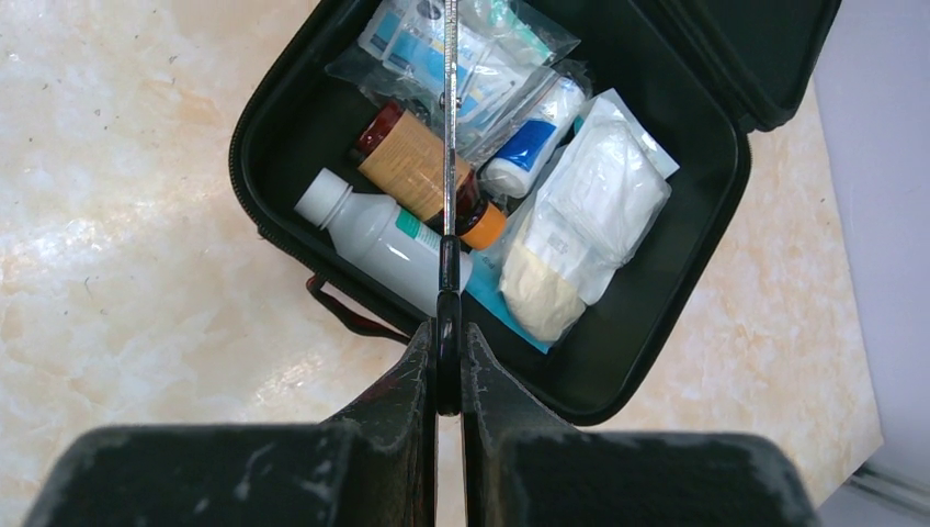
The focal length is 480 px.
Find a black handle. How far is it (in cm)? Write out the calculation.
Location: (363, 326)
Edges: (306, 284), (387, 339)
Size in pixels = sqrt((387 - 306)^2 + (339 - 284)^2) = 98 px
Physical size ≈ 6.1 cm
Depth = focal length * physical size / size in pixels = 480 * 6.1 / 98 = 29.9 cm
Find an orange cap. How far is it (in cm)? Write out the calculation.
Location: (486, 231)
Edges: (471, 246), (501, 213)
Size in pixels = sqrt((501 - 471)^2 + (246 - 213)^2) = 45 px
Physical size ≈ 2.8 cm
Depth = focal length * physical size / size in pixels = 480 * 2.8 / 45 = 29.9 cm
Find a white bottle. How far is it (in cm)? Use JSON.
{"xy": [382, 238], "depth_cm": 25.1}
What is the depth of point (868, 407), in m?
0.54
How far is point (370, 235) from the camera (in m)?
0.25
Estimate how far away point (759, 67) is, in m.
0.29
